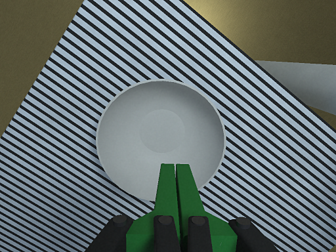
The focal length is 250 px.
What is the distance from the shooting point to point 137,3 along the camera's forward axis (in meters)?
0.373

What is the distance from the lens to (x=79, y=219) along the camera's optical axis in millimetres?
477

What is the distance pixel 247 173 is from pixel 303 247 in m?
0.208

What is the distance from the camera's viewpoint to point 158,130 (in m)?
0.424

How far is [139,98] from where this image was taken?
1.276 feet

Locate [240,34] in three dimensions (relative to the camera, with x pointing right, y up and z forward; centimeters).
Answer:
(29.1, 37.0, 99.1)

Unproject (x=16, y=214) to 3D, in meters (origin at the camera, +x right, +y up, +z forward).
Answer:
(-0.291, -0.169, 0.473)

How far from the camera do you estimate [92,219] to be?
0.477m

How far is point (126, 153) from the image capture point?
41.7 cm

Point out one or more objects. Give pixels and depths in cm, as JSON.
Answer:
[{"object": "bowl", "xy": [159, 135], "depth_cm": 42.6}]

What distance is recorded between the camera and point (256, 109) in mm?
419

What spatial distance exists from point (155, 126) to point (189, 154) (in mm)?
76

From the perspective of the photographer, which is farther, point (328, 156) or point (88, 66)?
point (328, 156)

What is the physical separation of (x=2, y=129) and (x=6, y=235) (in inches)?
30.12

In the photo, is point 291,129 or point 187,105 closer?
point 187,105

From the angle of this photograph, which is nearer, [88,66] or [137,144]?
[88,66]

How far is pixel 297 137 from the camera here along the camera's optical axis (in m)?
0.433

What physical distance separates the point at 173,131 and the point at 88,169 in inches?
6.68
